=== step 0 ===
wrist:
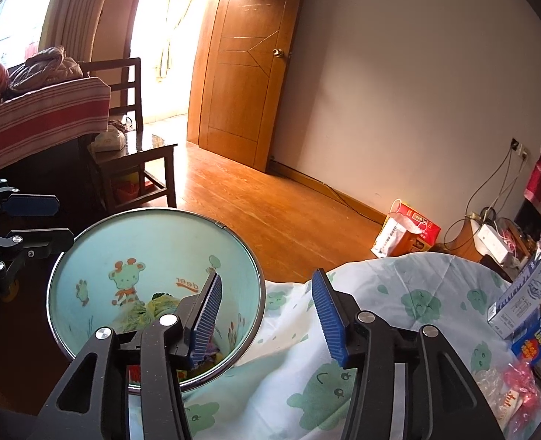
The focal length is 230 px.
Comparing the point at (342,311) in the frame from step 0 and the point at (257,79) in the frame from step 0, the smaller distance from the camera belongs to the point at (342,311) in the frame from step 0.
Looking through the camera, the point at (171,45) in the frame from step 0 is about 7.8 feet away.
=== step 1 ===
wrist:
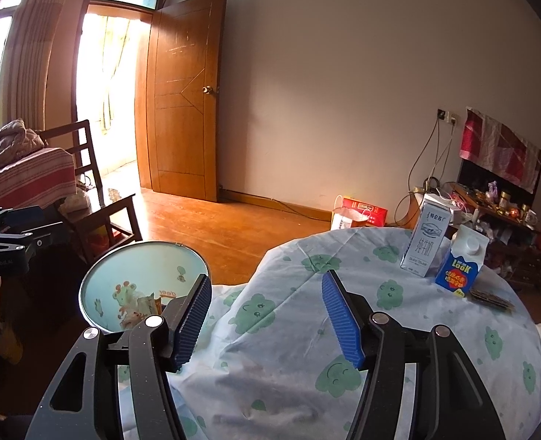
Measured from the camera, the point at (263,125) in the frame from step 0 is 5.5 feet away.
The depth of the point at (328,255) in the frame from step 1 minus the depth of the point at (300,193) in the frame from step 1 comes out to -4.8 feet.
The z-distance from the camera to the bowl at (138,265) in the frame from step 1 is 1.3 feet.
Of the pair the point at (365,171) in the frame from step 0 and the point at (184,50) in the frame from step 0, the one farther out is the point at (184,50) in the frame from step 0.
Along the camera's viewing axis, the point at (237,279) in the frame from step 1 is 3.9 feet out.
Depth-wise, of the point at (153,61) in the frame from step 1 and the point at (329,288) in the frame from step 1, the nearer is the point at (329,288) in the frame from step 1.
